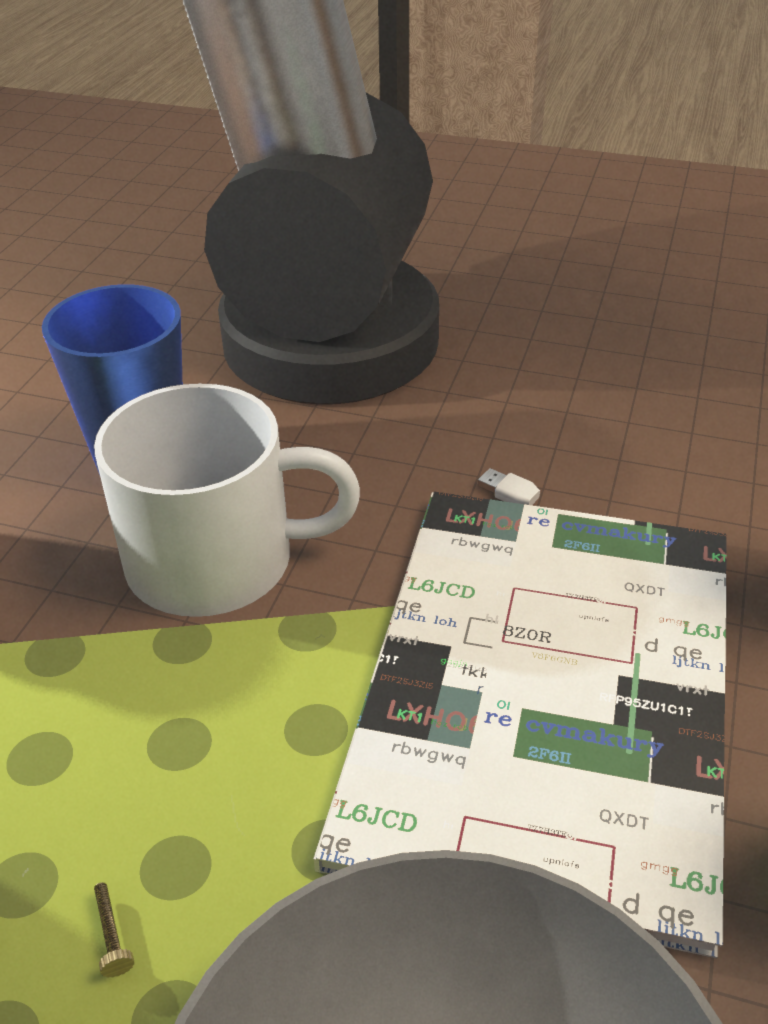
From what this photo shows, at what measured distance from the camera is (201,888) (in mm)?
411

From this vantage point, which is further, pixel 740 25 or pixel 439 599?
pixel 740 25

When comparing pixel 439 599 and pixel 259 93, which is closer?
pixel 439 599

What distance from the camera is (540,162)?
0.898m

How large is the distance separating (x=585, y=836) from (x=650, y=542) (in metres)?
0.173

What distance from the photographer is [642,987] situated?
13.83 inches

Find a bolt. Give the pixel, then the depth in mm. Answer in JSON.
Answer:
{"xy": [115, 955], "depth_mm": 380}

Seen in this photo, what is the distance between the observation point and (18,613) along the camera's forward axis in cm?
52.1

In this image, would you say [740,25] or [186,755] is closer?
[186,755]

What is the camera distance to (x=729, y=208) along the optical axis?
83.0 cm

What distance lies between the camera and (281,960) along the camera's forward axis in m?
0.361

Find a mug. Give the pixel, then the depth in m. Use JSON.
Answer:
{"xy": [214, 524], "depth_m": 0.482}

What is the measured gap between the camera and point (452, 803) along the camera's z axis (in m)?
0.426

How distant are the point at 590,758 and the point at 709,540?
151 mm

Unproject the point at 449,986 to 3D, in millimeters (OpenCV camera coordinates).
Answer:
(23, 164, 373)

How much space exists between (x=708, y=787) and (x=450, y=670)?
11.7 cm

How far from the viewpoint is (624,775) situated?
0.435 metres

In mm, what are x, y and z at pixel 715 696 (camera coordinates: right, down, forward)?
(142, 79, 464)

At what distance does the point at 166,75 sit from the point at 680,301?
105.79 inches
